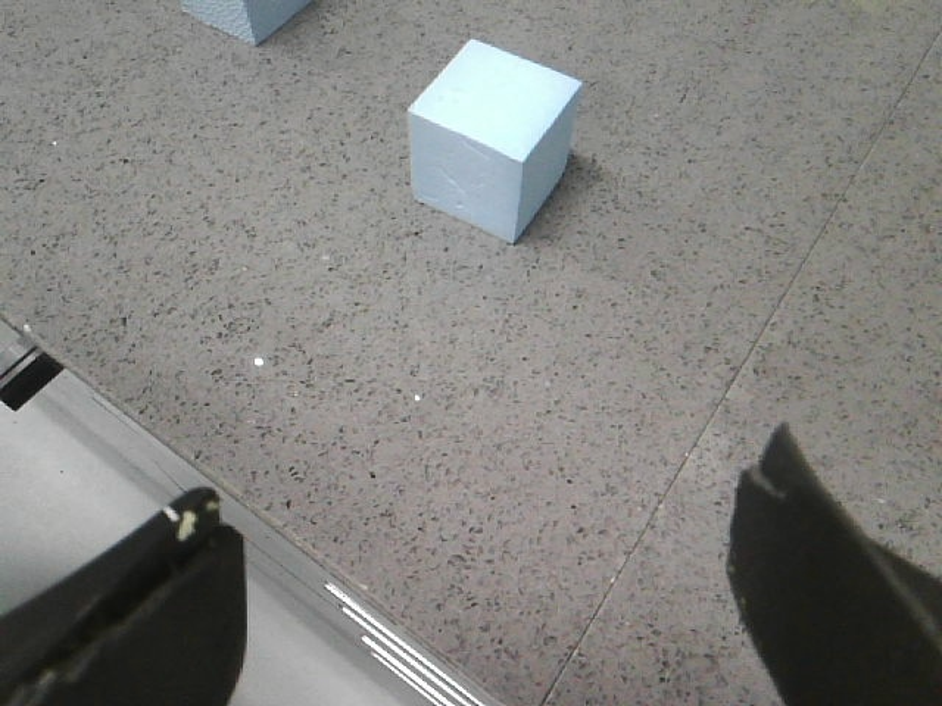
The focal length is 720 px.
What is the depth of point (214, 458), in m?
0.302
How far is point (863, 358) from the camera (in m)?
0.333
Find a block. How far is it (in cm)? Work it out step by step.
Position in the image: (492, 121)
Opposite edges: (452, 214), (523, 59)
Size in the image = √((523 - 452)² + (214 - 59)²) = 170 px
Real size ≈ 8.0 cm
Depth = focal length × real size / size in the image = 720 × 8.0 / 170 = 33.9 cm
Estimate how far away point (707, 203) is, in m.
0.379
